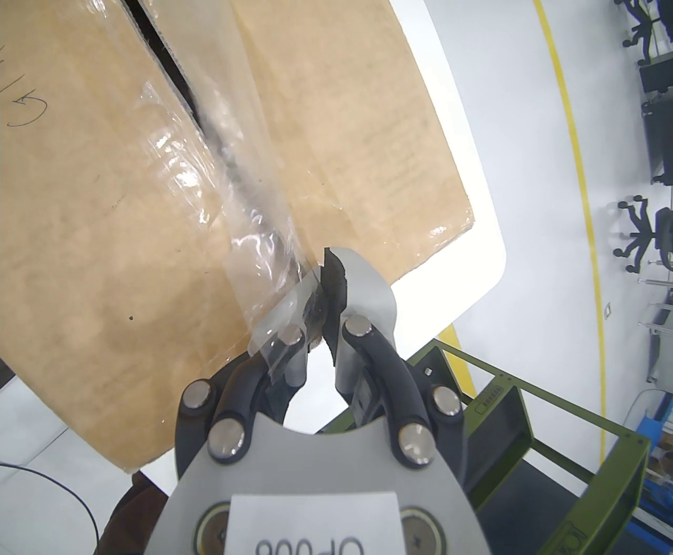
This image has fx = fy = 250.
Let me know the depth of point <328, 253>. 117 millimetres
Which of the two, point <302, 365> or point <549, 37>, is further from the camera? point <549, 37>
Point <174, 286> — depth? 114 millimetres
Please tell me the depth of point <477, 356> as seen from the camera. 1411 millimetres
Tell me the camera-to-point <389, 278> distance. 153 millimetres
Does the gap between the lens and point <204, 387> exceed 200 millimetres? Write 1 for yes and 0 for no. 0
